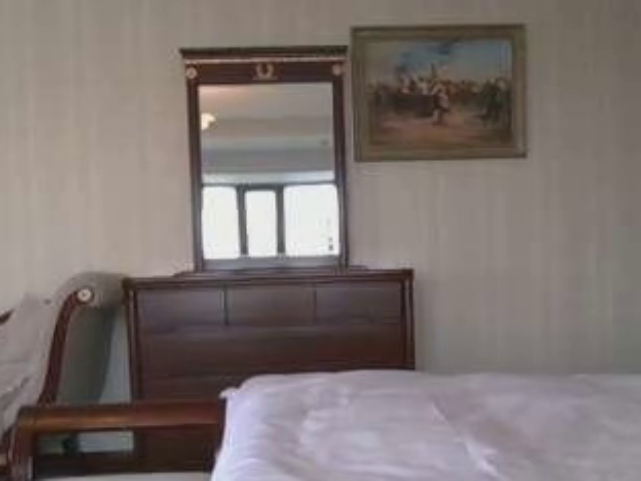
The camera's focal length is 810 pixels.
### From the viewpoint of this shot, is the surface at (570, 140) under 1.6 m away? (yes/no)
No.

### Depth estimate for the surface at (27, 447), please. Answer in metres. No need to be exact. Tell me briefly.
The camera is 1.7 m from the surface at (27, 447).

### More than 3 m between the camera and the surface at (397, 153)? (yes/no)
Yes.

